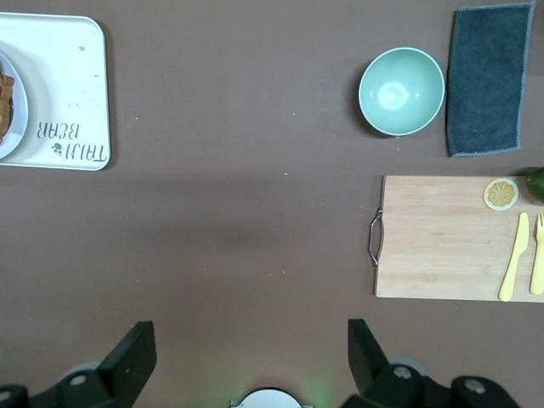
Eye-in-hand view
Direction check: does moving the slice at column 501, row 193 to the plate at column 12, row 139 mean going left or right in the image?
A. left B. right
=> A.
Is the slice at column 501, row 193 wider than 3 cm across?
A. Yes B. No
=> A.
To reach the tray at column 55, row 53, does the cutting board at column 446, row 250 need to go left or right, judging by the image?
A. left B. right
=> A.
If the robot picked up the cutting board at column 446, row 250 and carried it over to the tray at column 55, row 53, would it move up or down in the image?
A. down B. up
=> B.
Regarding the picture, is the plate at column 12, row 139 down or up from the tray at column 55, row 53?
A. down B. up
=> A.
